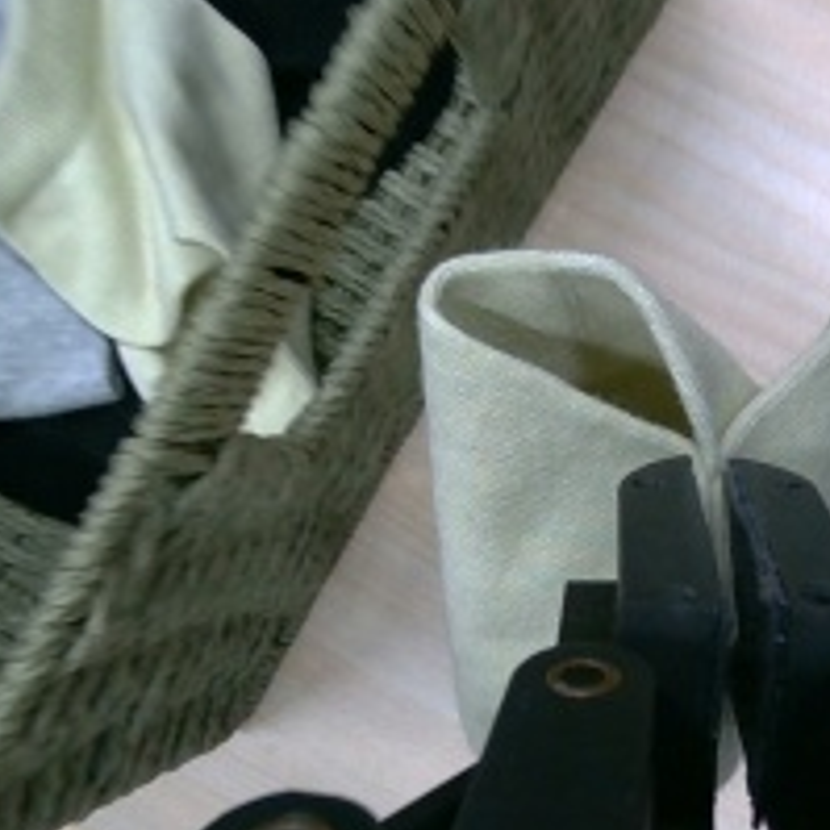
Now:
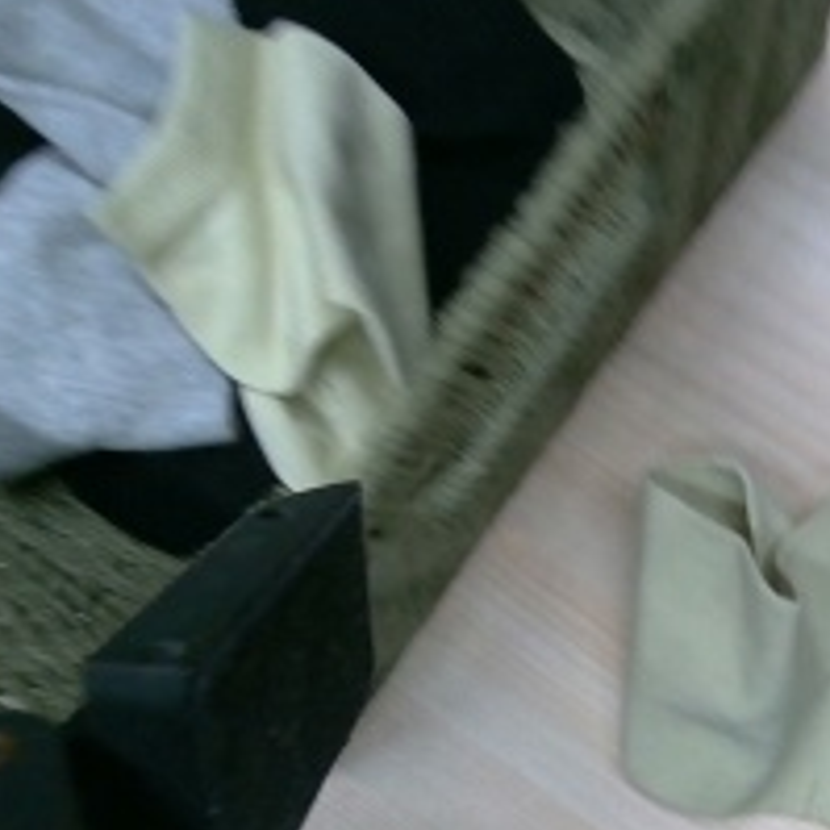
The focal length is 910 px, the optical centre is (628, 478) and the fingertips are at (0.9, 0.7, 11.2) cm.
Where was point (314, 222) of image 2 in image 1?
[157, 157]
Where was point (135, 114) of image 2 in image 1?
out of view
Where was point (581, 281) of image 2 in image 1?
[414, 190]
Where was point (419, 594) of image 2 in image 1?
[313, 535]
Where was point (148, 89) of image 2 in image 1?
out of view
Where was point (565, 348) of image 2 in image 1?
[414, 261]
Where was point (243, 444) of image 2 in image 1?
[126, 401]
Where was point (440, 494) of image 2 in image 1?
[291, 417]
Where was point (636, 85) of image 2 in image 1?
out of view
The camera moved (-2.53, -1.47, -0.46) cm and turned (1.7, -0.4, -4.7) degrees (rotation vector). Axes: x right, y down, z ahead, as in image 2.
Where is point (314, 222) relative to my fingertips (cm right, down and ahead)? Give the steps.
Match in image 1: (157, 157)
Lens distortion: small
Corrected for the turn = (157, 157) rotated by (-1.7, 0.4, 4.7) degrees = (196, 152)
Parallax in x = 196 - 314 = -118 px
Pixels from centre = 196 - 628 = -432 px
Depth = (focal length * move right - pixels from centre * move ahead) / parallax = (910 * (-2.53) - (-432) * (-0.46)) / (-118) = (-2302.3 - 198.72) / (-118) = -2501.02 / (-118) = 21.2 cm
Right of the camera = (x - centre x) * depth / focal length = (314 - 628) * 21.2 / 910 = -7.3 cm
Down from the camera = (y - centre y) * depth / focal length = (222 - 478) * 21.2 / 910 = -6.0 cm
From the fingertips = (right, down, depth) - fingertips = (-7.3, -6.0, 21.2) - (0.9, 0.7, 11.2) = (-8.2, -6.7, 10.0) cm
Would closing now pinch that exact spot? no
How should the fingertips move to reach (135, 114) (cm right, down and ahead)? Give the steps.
Match in image 1: out of view, so can't triangulate
Estimated depth: about 22.8 cm
Right of the camera: about -12.5 cm
Down from the camera: about -9.2 cm
From the fingertips = (right, down, depth) - fingertips = (-12.5, -9.2, 22.8) - (0.9, 0.7, 11.2) = (-13.4, -9.9, 11.6) cm
Would closing now pinch that exact spot? no
